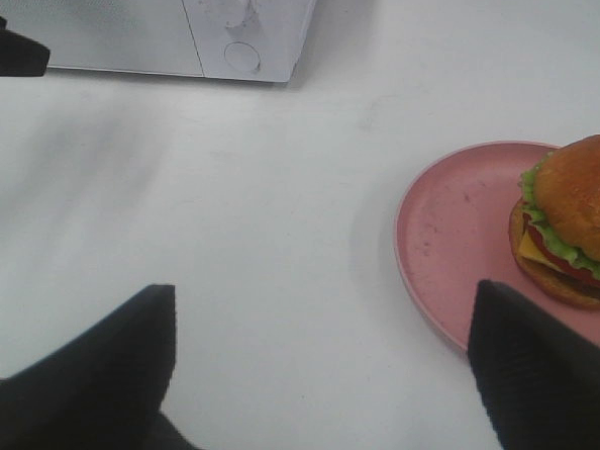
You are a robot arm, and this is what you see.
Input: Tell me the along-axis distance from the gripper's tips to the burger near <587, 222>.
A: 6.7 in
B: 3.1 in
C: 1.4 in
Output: A
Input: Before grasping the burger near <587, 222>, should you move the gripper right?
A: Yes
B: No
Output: A
